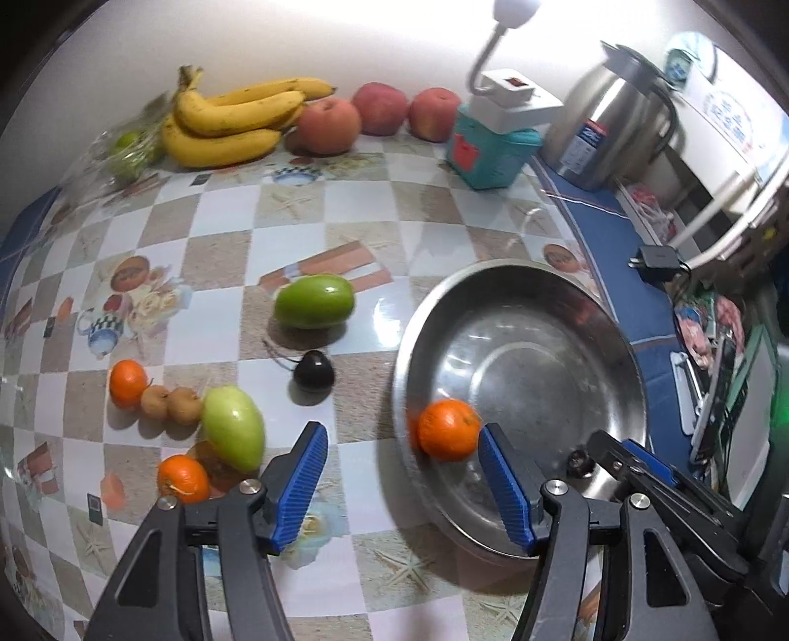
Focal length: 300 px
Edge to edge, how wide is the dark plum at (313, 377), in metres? 0.027
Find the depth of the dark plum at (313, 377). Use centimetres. 18.3
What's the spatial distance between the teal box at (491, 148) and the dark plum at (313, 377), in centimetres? 27.2
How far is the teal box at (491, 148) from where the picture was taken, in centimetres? 24.9
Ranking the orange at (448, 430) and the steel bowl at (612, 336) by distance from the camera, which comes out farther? steel bowl
